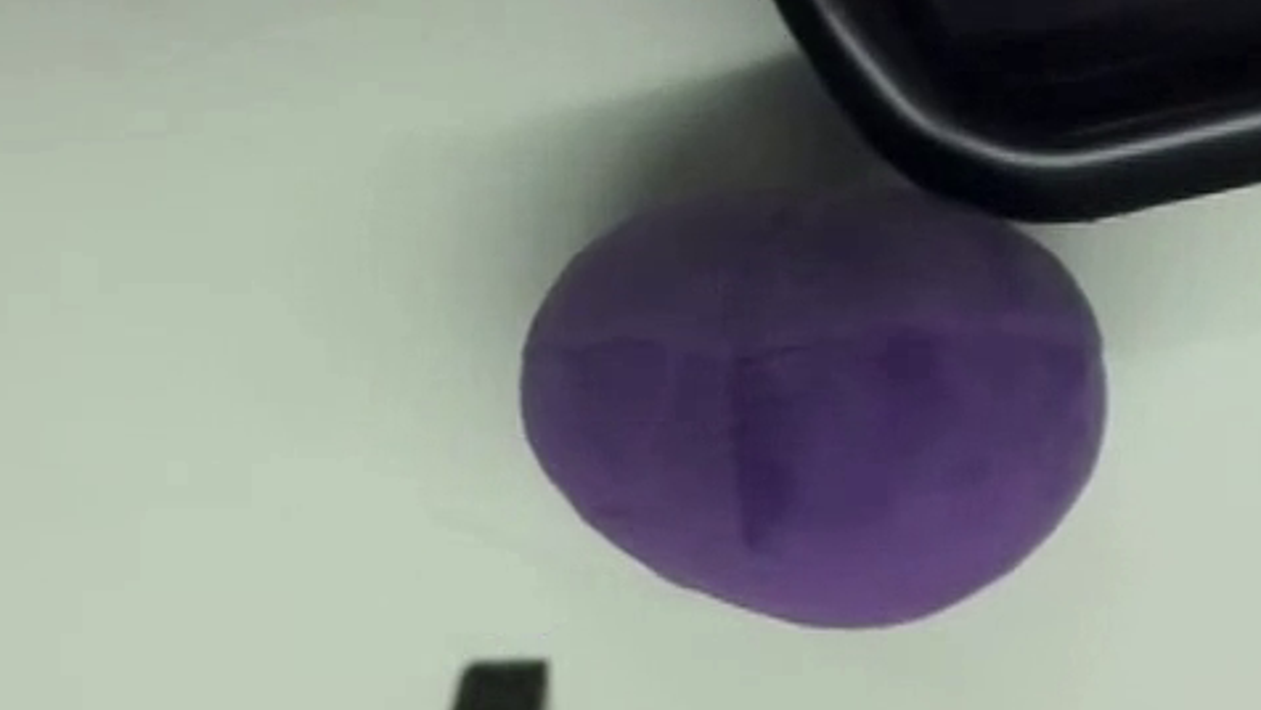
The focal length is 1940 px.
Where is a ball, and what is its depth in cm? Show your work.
Location: (814, 406)
Edge pixels: (525, 435), (1105, 380)
Size in the image = √((1105 − 525)² + (435 − 380)²) = 583 px
Actual size ≈ 8.2 cm
Distance from the camera = focal length × actual size ÷ size in the image = 1940 × 8.2 ÷ 583 = 27.3 cm
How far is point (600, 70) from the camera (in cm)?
31.7
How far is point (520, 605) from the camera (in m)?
0.35
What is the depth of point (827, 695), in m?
0.35
